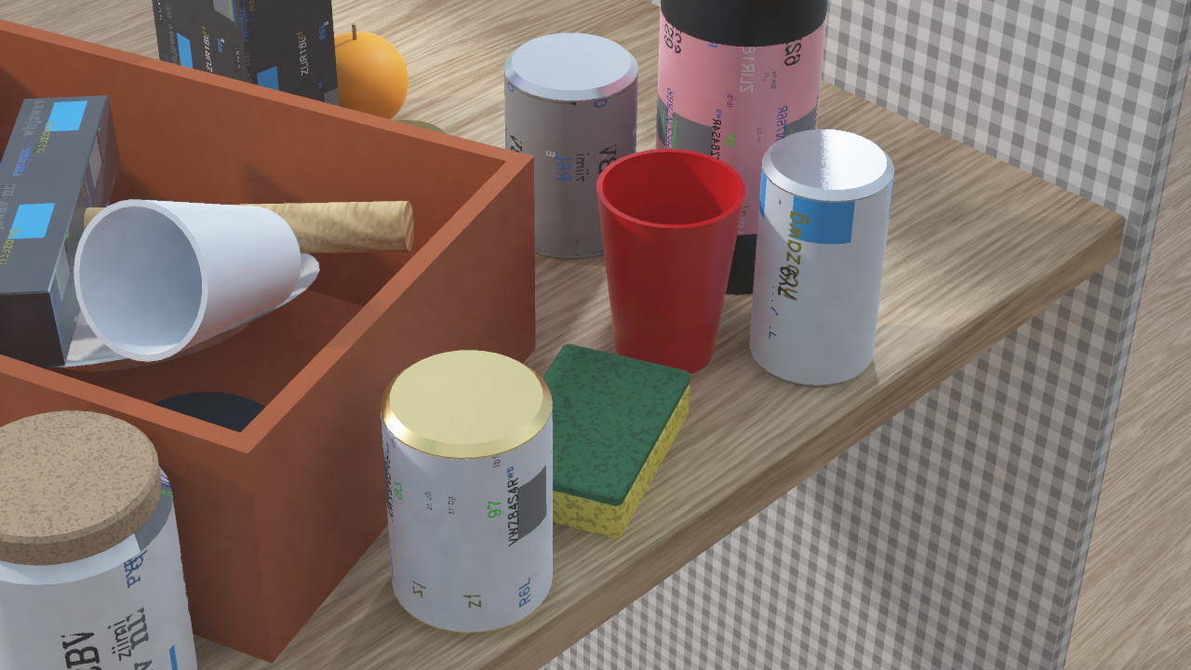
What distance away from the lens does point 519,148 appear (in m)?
1.122

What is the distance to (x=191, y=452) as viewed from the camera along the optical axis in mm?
840

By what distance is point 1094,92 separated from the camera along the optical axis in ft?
3.860

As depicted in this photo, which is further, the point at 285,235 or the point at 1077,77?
the point at 1077,77

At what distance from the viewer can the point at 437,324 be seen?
96.2cm

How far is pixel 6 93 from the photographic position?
3.749 ft

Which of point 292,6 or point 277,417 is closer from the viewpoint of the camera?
point 277,417

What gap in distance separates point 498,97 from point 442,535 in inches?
19.43

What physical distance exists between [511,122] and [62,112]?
9.44 inches

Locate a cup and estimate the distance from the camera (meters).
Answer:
(162, 273), 0.953 meters

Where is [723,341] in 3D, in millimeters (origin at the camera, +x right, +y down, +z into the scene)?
(69, 3, 1094)

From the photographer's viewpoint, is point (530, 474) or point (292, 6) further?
point (292, 6)

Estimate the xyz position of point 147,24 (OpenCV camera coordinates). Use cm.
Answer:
(-73.8, -51.1, 333.9)

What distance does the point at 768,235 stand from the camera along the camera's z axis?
102.1 cm

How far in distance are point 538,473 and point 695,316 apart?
19.7cm

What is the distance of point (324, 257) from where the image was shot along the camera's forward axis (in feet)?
3.620

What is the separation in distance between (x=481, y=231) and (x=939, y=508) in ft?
1.836

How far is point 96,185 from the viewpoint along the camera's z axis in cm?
103.5
